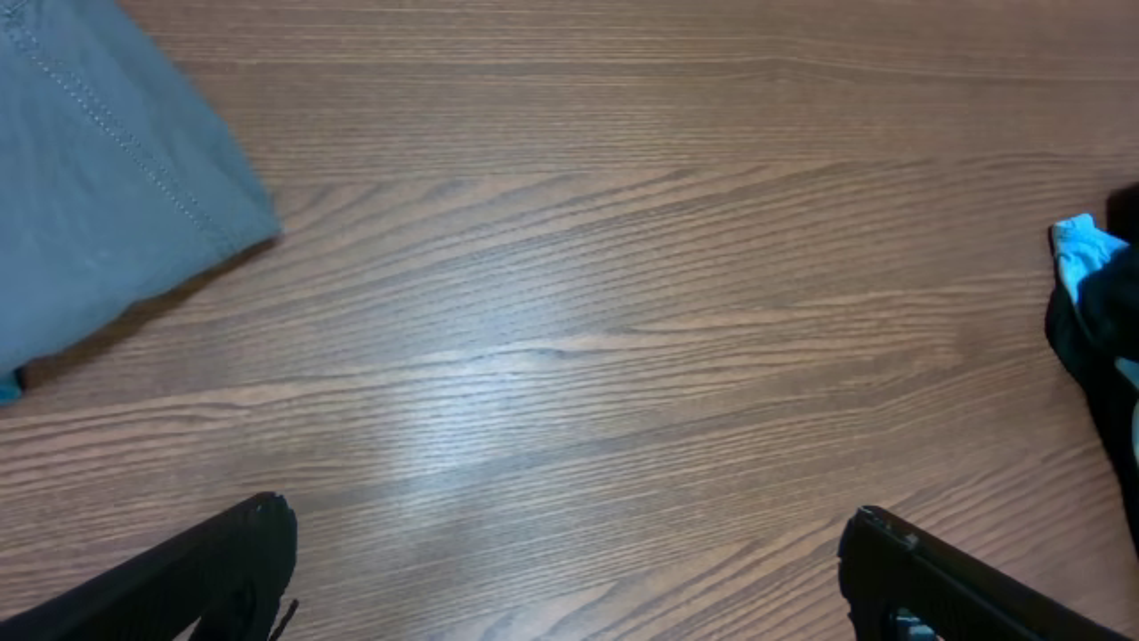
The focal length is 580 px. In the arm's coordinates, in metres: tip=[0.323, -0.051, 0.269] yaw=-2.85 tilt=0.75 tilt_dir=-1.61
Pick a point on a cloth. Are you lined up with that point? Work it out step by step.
Cloth: pixel (132, 193)
Spot straight below the gripper: (434, 481)
Error right in the picture: about -0.162 m
Error up in the picture: about 0.139 m
Picture right, in the arm's axes = (cos(yaw), sin(yaw)) = (cos(-2.85), sin(-2.85)) = (-0.958, -0.287)
Picture up, in the arm's axes = (-sin(yaw), cos(yaw)) = (0.287, -0.958)
Move = error right * picture right + error up * picture up = -0.162 * (-0.958, -0.287) + 0.139 * (0.287, -0.958) = (0.195, -0.087) m
New position = tip + move = (0.323, -0.051) + (0.195, -0.087) = (0.518, -0.138) m
Length of the move = sqrt(0.195^2 + (-0.087)^2) = 0.214 m
Lined up (within 0.02 m)? 0.214 >= 0.02, so no
